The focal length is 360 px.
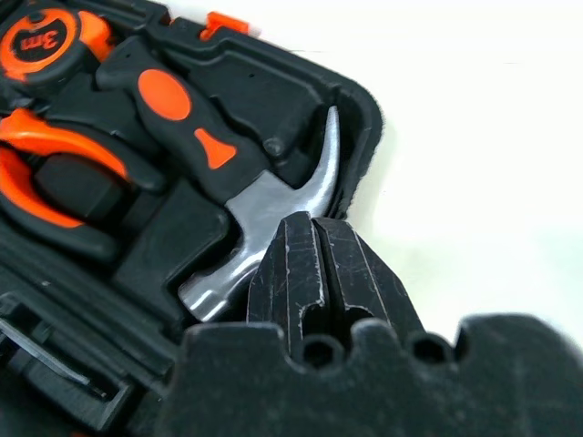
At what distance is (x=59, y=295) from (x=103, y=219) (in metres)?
0.035

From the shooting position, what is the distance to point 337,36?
18.1cm

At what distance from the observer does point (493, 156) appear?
0.156 meters

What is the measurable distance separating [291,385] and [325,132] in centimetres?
11.7

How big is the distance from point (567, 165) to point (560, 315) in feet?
0.209

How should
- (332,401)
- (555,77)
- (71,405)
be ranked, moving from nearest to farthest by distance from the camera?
1. (332,401)
2. (71,405)
3. (555,77)

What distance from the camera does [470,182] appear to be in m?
0.152

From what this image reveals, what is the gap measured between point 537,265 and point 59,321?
184 millimetres

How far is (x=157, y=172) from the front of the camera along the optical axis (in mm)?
153

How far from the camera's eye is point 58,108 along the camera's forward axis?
0.170m

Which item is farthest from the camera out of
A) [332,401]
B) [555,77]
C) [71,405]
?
[555,77]

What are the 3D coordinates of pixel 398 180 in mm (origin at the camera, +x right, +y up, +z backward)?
(47, 16, -153)

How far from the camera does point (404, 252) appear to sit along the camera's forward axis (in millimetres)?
144

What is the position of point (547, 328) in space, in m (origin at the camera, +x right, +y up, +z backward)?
(0.044, -0.019, -0.060)

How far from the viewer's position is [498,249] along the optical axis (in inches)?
5.58

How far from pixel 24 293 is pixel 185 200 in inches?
2.82

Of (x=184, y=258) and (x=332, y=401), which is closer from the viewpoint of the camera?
(x=332, y=401)

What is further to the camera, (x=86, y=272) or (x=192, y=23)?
(x=192, y=23)

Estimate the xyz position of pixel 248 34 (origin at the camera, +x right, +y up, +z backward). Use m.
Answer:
(-0.020, 0.096, -0.187)

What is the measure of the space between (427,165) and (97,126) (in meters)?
0.149

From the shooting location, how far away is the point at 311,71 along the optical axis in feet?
0.536

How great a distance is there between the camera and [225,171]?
0.148 m

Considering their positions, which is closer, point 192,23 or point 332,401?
point 332,401
